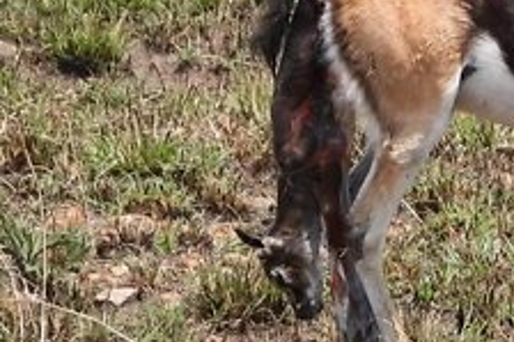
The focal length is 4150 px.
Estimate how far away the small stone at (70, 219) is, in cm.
1721.9
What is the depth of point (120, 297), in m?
16.031
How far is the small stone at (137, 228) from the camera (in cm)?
1702.3
